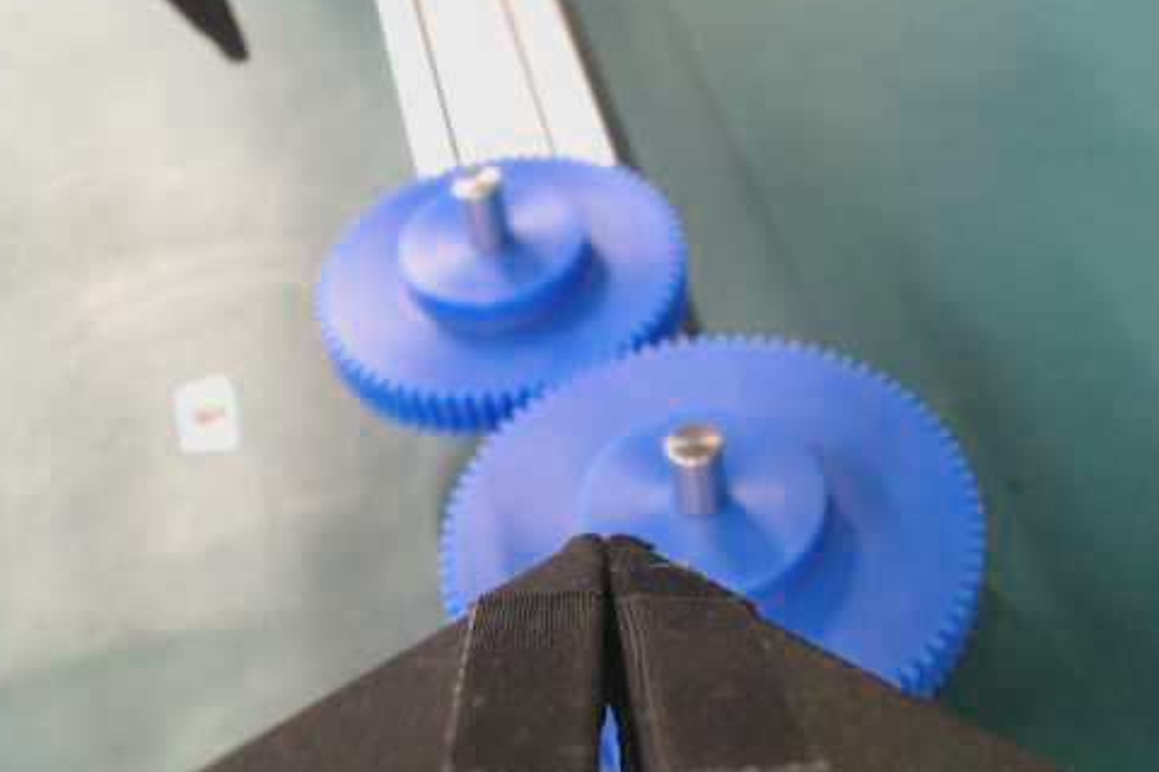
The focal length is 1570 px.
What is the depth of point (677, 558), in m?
0.34
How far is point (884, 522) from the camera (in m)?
0.35
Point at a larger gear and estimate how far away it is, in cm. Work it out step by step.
Pixel: (749, 503)
Endpoints: (477, 455), (982, 538)
Size in the image = sqrt((982 - 477)^2 + (538 - 455)^2) = 512 px
Actual size: about 12.1 cm
Distance = focal length * actual size / size in the image = 1570 * 12.1 / 512 = 37.1 cm
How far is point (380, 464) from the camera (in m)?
0.46
